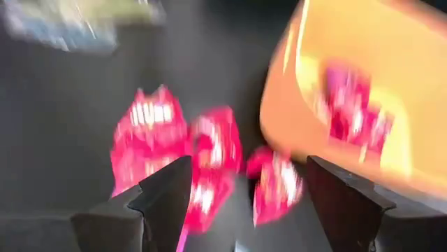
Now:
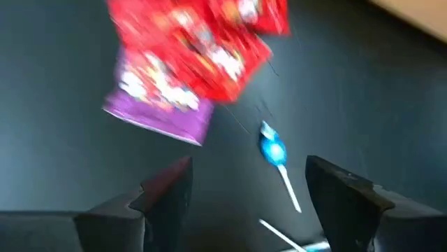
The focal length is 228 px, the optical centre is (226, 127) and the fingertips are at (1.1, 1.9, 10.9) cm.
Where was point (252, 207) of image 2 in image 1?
out of view
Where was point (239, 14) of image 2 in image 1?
[209, 163]
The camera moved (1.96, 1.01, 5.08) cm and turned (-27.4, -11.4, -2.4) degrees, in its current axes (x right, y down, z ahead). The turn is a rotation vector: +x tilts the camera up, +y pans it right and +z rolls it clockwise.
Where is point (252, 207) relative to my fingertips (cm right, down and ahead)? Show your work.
Same point in image 1: out of view, so can't triangulate
Depth ≈ 20.7 cm
Right of the camera = (x − centre x) × depth / focal length = (252 − 226) × 20.7 / 228 = 2.4 cm
Down from the camera = (y − centre y) × depth / focal length = (207 − 127) × 20.7 / 228 = 7.3 cm
Offset = (right, down, depth) − fingertips = (2.4, 7.3, 20.7) − (1.1, 1.9, 10.9) = (1.3, 5.4, 9.8) cm
Is that point where the fingertips would close? no
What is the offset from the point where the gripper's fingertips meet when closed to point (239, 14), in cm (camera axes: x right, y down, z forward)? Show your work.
Same point in image 1: (209, 163)
Lens distortion: small
Without the rotation = (209, 163) rotated by (27.4, 11.4, 2.4) degrees = (257, 51)
Disparity in y = 51 − 14 = 37 px
Pixels from centre = 51 − 127 = -76 px
Depth = (focal length × move down − pixels from centre × move ahead) / disparity = (228 × 1.01 − (-76) × 5.08) / 37 = (230.28 − (-386.08)) / 37 = 616.36 / 37 = 16.7 cm
Right of the camera = (x − centre x) × depth / focal length = (239 − 226) × 16.7 / 228 = 1.0 cm
Down from the camera = (y − centre y) × depth / focal length = (14 − 127) × 16.7 / 228 = -8.3 cm
Offset = (right, down, depth) − fingertips = (1.0, -8.3, 16.7) − (1.1, 1.9, 10.9) = (-0.1, -10.2, 5.8) cm
Is that point where the fingertips would close? no
